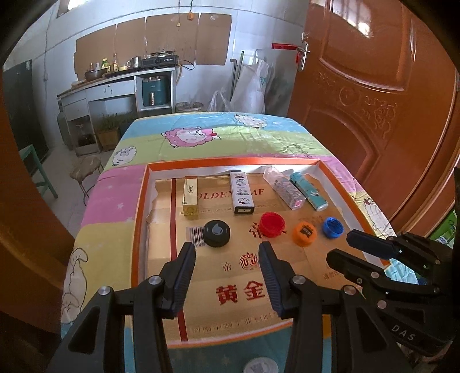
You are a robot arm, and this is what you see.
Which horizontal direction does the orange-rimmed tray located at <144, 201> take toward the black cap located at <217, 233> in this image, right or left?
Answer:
right
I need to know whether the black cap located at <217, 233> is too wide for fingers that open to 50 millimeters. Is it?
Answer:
no
